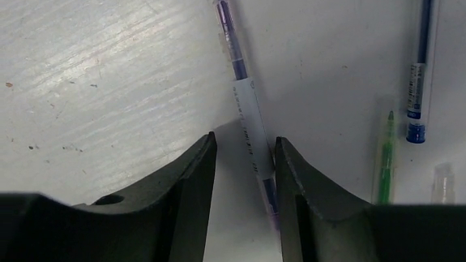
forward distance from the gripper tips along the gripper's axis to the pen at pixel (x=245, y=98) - 1.4 cm
